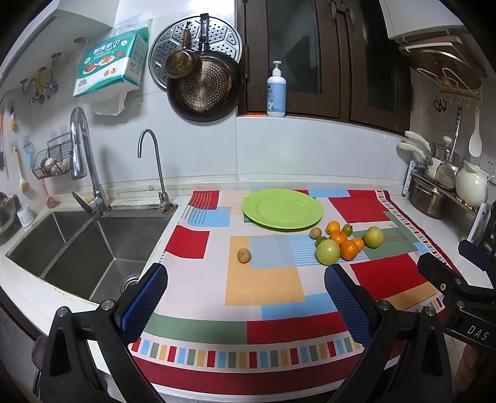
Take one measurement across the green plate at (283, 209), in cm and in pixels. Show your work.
True span ≈ 21.6 cm
Opposite edges: (242, 204), (322, 213)
Span in the image = sqrt((322 - 242)^2 + (213 - 204)^2) = 81 px
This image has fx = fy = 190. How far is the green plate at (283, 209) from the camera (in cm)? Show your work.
Distance = focal length * true span / span in the image = 190 * 21.6 / 81 = 50.7 cm
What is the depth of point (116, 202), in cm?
59.6
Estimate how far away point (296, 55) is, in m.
0.47
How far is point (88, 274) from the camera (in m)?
0.45
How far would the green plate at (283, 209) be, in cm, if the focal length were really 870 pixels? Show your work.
Distance = focal length * true span / span in the image = 870 * 21.6 / 81 = 232.0 cm
